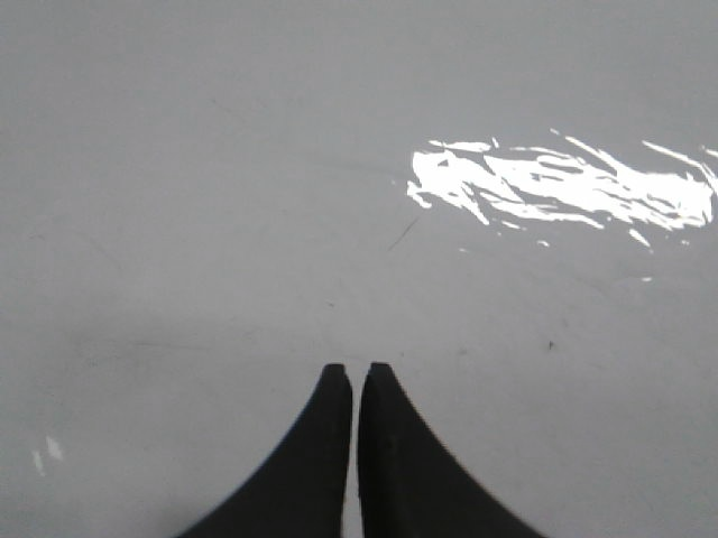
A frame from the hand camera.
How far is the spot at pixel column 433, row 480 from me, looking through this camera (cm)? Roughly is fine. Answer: 7cm
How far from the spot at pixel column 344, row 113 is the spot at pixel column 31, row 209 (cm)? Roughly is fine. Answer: 11cm
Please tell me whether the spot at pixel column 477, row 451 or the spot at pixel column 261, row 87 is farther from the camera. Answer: The spot at pixel column 261, row 87
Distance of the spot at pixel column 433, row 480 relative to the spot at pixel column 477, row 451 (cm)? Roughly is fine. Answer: 11cm
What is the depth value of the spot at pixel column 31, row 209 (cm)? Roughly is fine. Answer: 20cm
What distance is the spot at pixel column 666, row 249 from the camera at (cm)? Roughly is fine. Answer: 19cm
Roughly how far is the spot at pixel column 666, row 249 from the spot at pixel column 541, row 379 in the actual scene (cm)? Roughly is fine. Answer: 6cm
